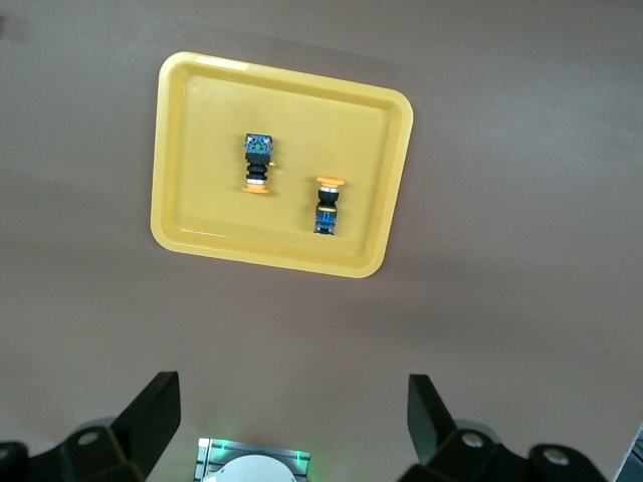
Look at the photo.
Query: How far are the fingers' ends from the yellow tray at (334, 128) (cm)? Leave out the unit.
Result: 43.8
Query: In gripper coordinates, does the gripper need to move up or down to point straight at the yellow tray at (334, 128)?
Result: up
